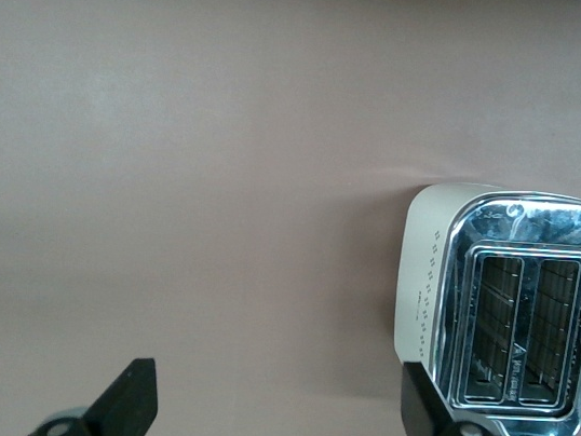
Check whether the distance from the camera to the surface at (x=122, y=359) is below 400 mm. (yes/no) No
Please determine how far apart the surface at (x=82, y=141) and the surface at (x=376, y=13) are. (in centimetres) 40.0 cm
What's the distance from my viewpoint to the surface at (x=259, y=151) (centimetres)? 53.2 cm
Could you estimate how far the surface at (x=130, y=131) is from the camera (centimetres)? 53.3 cm
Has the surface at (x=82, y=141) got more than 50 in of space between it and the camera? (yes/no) No
